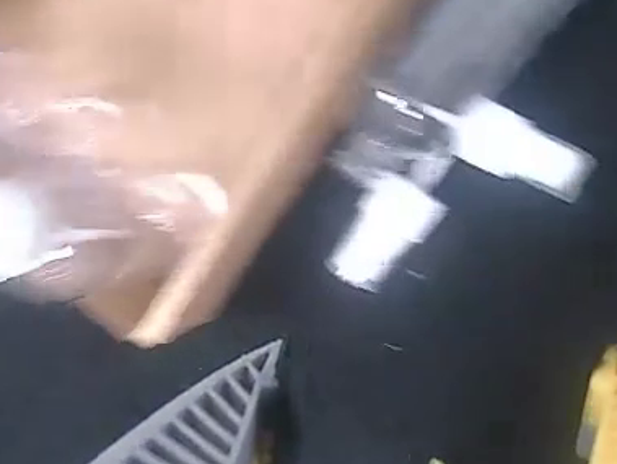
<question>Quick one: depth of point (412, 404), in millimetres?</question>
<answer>About 287 mm from the camera.</answer>
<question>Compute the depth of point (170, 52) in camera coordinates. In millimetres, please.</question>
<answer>I'd estimate 319 mm.</answer>
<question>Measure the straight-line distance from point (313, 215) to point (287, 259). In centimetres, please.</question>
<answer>Close to 2.1 cm.</answer>
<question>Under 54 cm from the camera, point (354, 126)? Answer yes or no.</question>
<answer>yes</answer>
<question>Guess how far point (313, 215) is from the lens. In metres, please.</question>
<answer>Close to 0.298 m.</answer>
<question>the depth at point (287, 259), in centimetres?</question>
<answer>About 30.1 cm.</answer>
